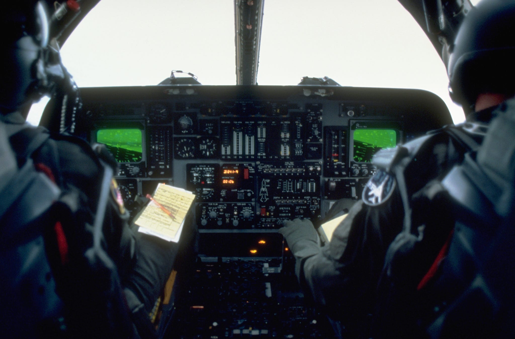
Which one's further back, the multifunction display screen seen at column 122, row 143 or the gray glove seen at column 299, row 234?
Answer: the multifunction display screen
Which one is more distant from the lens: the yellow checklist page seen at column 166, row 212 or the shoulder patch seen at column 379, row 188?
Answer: the yellow checklist page
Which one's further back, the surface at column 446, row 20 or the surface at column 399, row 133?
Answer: the surface at column 399, row 133
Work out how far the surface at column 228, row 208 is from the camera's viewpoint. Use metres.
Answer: roughly 1.4 m
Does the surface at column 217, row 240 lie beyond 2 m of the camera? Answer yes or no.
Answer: no
